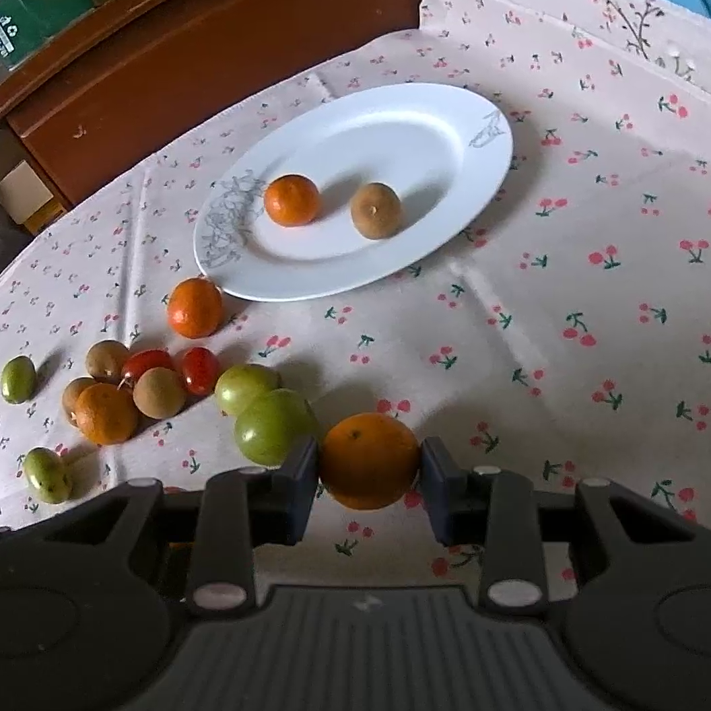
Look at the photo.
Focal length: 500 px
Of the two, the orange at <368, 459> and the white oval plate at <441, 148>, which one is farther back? The white oval plate.
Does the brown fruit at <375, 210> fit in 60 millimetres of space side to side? Yes.
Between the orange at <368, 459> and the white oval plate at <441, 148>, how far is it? ~217 millimetres.
